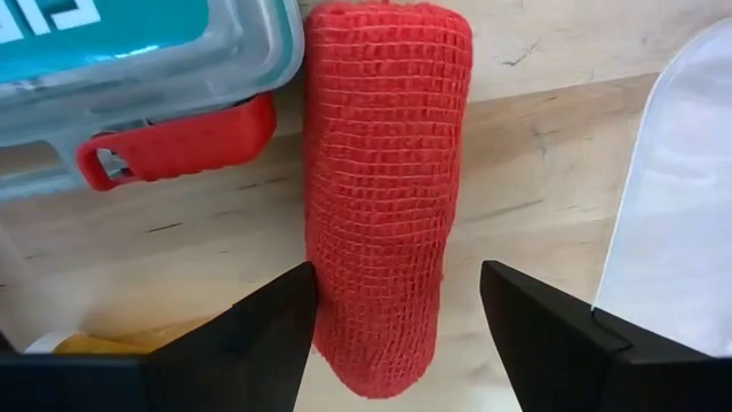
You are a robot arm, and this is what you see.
- gripper line to the red gauze roll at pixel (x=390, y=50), vertical (wrist cam): Up: 6.0 centimeters.
- the red gauze roll offset from gripper (L/R): Left: 0.6 centimeters.
